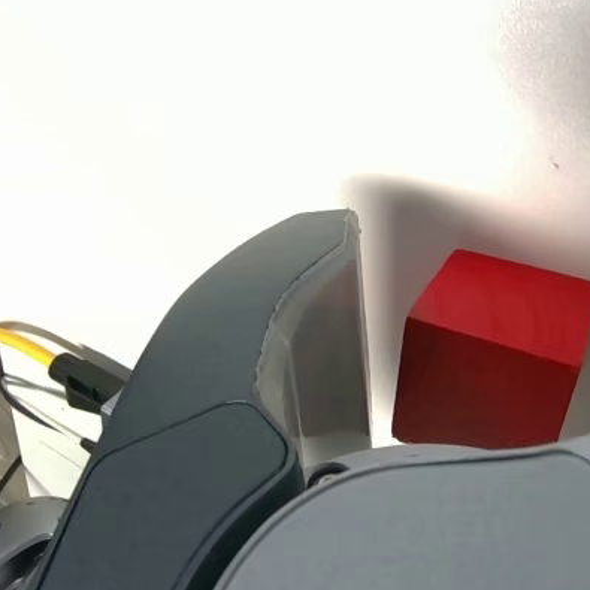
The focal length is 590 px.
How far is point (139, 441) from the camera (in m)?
0.072
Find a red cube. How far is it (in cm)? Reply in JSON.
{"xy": [496, 329], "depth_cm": 13.4}
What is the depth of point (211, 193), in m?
0.199
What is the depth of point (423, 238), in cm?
17.0
